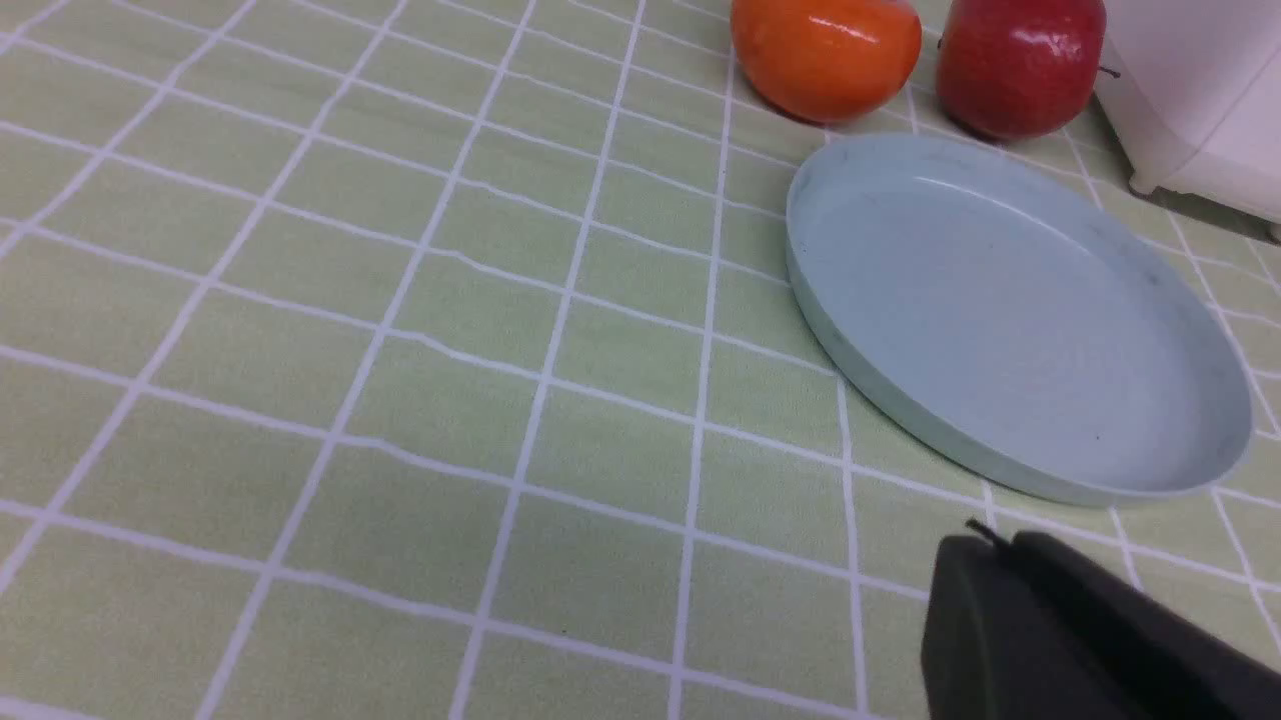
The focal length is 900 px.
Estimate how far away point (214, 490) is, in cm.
21.1
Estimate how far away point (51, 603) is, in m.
0.184
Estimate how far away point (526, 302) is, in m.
0.283
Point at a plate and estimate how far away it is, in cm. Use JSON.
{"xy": [830, 299], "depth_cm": 32.8}
